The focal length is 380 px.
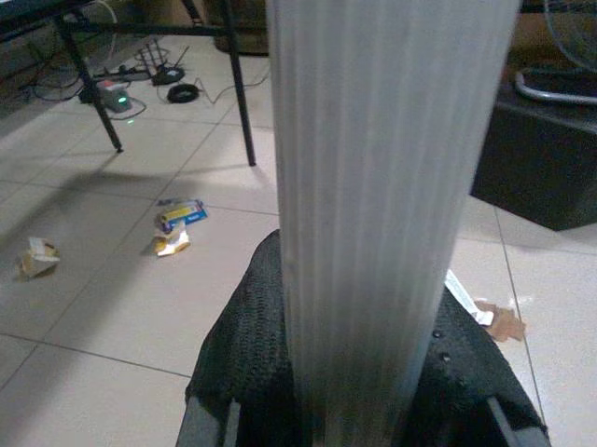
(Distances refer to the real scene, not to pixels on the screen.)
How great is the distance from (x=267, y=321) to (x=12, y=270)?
49.65 inches

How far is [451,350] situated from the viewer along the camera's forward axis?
60 millimetres

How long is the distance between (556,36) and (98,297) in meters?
1.315

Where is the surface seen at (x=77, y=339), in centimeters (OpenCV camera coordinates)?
(-52.2, 27.7, 87.2)

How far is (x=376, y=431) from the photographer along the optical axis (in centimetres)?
6.0

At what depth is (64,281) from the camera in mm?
994

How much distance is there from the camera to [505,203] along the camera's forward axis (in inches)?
43.91

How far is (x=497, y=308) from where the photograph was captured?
0.878 m

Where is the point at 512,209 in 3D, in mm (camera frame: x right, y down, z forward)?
(623, -33, 1109)

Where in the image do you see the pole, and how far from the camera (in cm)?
(373, 186), 5.1 cm

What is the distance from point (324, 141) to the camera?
0.049m

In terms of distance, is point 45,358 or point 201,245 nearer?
point 45,358

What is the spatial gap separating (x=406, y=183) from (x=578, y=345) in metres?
0.998

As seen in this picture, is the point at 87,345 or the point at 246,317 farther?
the point at 87,345

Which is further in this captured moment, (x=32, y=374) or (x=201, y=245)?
(x=201, y=245)

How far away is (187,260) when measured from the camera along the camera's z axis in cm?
103.0

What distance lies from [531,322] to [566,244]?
301mm

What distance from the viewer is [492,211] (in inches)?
44.09
